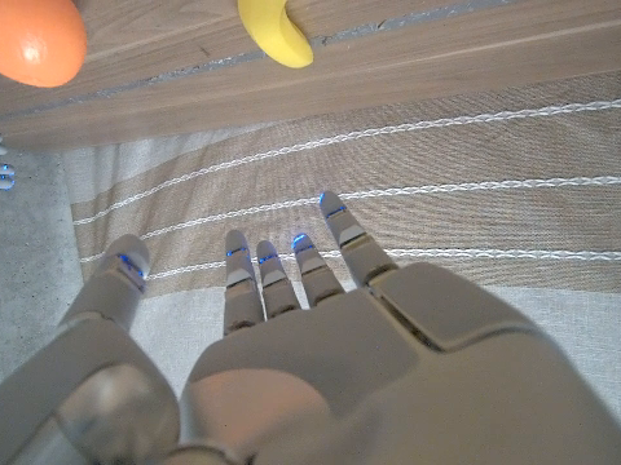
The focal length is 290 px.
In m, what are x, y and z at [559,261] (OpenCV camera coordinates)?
(0.379, 0.042, 0.495)

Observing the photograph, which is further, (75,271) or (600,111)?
(75,271)

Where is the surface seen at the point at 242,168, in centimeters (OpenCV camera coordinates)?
(-15.4, -13.1, 63.5)

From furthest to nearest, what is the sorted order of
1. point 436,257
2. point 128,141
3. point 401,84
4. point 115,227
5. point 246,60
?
point 115,227
point 128,141
point 436,257
point 401,84
point 246,60

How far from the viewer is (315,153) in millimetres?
588

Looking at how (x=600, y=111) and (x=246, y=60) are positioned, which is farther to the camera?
(x=600, y=111)

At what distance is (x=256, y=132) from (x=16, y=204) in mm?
697

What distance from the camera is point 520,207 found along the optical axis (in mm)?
506

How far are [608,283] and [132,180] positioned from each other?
0.960 meters

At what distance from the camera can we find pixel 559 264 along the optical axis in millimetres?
495

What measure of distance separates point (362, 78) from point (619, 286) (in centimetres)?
46.7

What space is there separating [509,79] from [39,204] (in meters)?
1.111

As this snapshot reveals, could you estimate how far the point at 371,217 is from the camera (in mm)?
564

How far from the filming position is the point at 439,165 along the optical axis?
1.750 ft

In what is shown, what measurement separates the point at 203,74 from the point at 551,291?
0.601 m

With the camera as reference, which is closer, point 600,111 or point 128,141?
point 600,111

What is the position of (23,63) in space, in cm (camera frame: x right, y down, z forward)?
(-21.2, -11.5, 19.3)

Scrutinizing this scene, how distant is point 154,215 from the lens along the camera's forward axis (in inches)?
28.03

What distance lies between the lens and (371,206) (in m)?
0.563

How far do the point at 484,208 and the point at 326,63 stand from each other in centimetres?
33.9

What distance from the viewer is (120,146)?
0.725 m

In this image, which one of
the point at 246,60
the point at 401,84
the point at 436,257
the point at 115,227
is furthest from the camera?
the point at 115,227

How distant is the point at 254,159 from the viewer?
62.6cm
